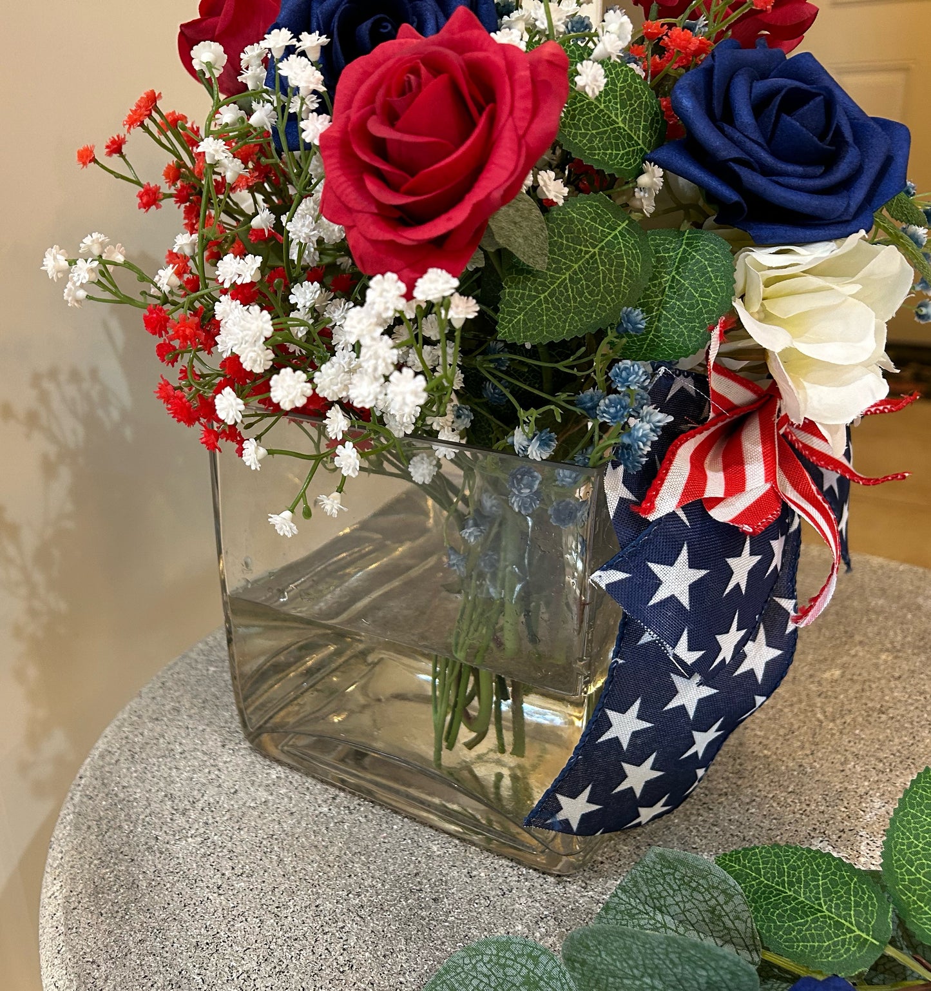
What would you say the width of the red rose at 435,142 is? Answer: around 0.070 m
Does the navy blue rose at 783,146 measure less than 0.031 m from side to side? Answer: no
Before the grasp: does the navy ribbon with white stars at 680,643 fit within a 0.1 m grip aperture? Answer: yes
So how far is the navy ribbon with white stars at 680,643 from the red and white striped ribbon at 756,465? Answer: around 0.063 m
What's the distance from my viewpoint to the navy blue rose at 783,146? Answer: around 0.429 m
